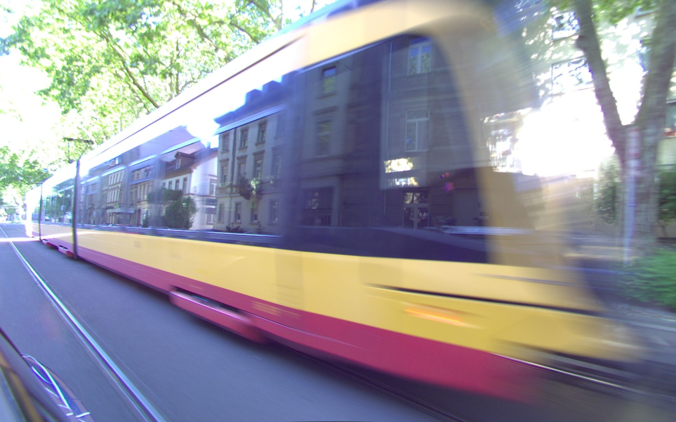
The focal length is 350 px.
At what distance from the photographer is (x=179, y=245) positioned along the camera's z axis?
15.6 ft

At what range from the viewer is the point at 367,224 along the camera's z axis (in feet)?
8.19

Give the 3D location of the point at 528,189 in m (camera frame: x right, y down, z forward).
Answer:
(1.06, -0.11, 1.90)

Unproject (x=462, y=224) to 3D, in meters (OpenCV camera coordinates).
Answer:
(0.77, 0.08, 2.07)

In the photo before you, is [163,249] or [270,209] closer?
[163,249]

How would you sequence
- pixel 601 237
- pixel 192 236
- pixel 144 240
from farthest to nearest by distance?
1. pixel 144 240
2. pixel 192 236
3. pixel 601 237

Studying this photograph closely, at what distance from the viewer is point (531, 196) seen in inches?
76.3

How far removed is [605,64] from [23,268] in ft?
46.8

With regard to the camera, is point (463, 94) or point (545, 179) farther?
point (463, 94)

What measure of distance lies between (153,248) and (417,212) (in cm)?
480

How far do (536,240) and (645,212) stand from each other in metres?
0.47

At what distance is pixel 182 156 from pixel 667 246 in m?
4.94

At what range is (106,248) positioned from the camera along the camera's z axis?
25.5 feet

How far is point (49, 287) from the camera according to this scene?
25.3 ft

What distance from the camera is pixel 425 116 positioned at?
2483 millimetres

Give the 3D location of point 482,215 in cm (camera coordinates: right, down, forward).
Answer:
(86, 3, 202)

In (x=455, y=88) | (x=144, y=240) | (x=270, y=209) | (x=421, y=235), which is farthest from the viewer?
(x=270, y=209)

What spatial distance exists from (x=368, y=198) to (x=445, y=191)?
0.55 metres

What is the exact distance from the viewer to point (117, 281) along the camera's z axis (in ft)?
24.8

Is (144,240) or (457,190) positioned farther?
(144,240)

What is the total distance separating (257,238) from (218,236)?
2.91 feet

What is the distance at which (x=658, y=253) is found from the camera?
5.19ft

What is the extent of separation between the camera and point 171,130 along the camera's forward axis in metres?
5.62
